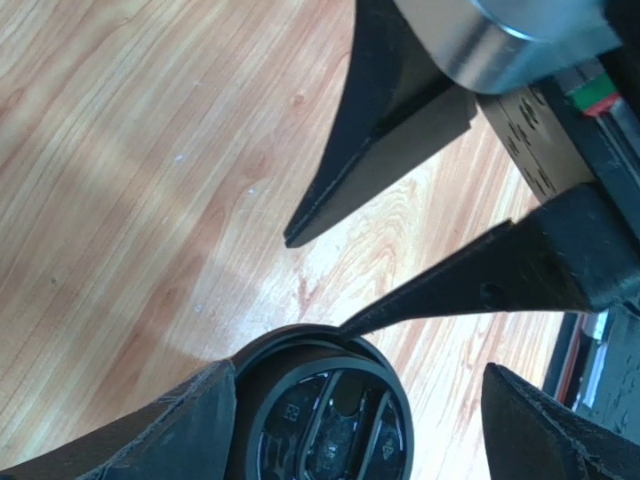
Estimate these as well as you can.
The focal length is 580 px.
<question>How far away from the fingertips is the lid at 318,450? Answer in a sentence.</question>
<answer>I'd put it at 5.8 cm.</answer>
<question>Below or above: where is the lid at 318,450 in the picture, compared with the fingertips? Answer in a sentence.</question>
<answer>The lid at 318,450 appears below the fingertips in the picture.</answer>
